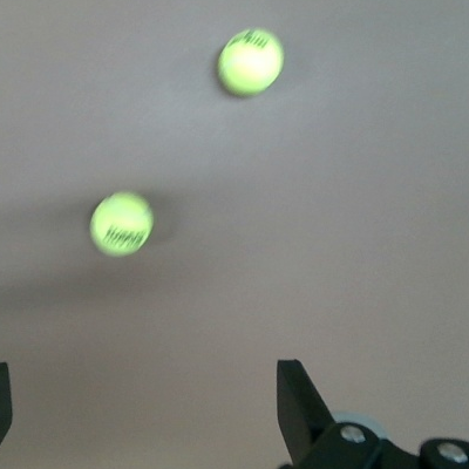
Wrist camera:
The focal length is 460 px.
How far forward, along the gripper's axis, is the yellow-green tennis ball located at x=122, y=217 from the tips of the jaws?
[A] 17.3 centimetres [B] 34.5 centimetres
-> B
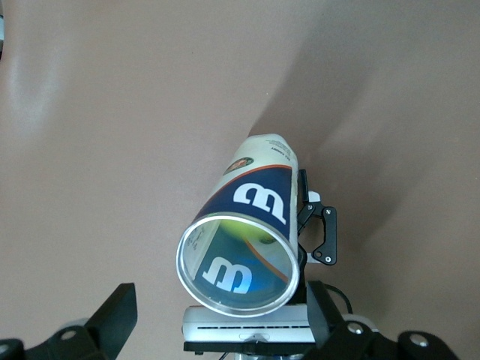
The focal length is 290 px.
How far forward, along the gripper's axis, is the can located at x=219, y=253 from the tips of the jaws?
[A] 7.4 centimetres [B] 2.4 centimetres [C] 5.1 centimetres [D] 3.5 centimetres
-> D
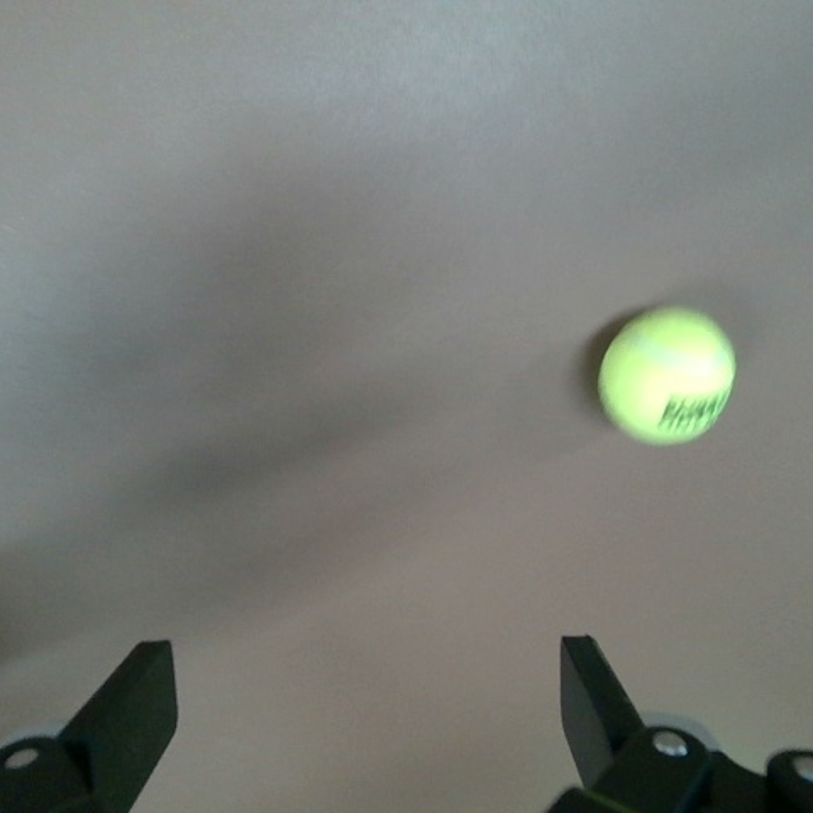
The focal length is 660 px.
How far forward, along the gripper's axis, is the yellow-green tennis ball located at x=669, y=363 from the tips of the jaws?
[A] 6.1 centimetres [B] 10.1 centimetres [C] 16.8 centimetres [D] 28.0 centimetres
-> C
